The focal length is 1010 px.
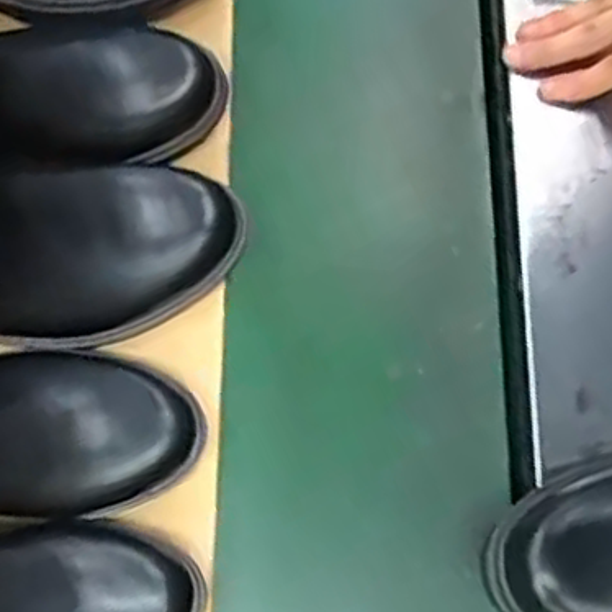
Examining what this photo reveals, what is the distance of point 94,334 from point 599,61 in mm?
316

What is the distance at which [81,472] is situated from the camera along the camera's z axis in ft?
1.612

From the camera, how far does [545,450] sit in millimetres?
542

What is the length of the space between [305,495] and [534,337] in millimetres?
151

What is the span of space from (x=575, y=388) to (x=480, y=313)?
0.218 ft

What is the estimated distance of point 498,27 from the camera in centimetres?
63.3

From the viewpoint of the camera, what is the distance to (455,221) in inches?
23.76

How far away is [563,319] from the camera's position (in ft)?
1.856

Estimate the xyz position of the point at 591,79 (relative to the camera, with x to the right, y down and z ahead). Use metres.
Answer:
(0.157, -0.126, 0.587)

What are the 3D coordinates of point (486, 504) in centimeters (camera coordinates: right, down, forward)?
(9.6, 10.8, 55.3)

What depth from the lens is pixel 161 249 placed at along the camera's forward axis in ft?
1.759

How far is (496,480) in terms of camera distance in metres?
0.558

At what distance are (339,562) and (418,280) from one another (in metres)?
0.168

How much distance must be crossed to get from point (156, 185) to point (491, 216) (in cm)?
19.4

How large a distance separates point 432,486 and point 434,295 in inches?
4.31

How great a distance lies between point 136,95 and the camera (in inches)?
21.78

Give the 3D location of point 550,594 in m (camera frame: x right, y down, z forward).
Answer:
(0.113, 0.135, 0.481)

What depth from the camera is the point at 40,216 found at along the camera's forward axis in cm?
50.6
